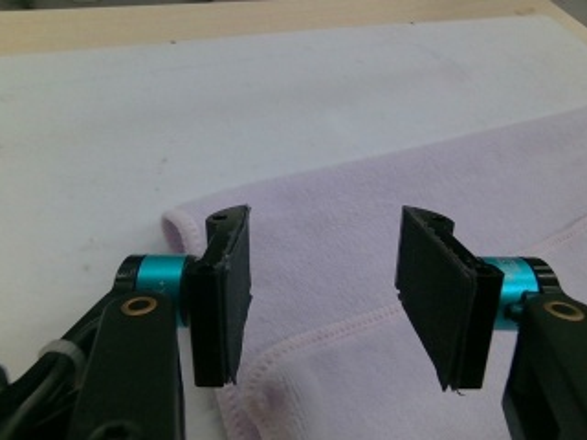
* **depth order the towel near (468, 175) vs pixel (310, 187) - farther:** towel near (468, 175)
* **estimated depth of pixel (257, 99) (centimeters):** 23
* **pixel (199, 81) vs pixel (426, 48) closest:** pixel (199, 81)
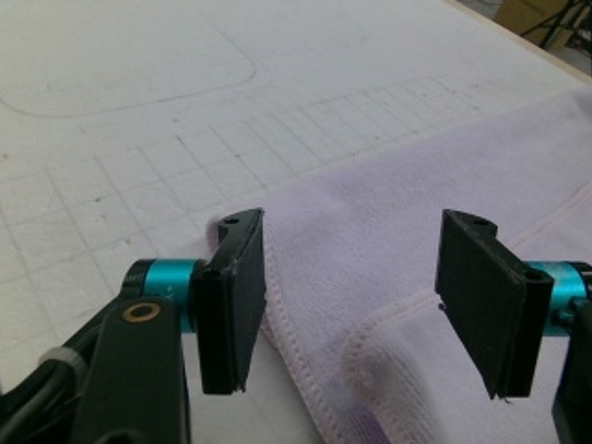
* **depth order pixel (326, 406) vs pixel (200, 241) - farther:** pixel (200, 241)
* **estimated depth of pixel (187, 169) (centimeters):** 19
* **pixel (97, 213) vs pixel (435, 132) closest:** pixel (97, 213)
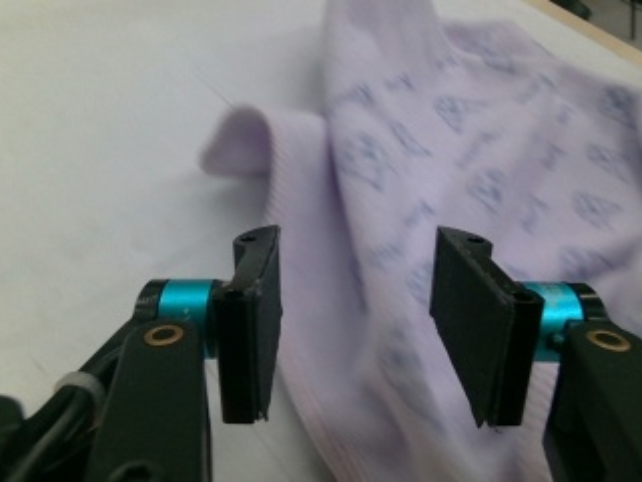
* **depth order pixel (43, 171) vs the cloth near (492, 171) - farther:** cloth near (492, 171)
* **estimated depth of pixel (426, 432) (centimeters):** 11
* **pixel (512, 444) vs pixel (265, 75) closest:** pixel (512, 444)
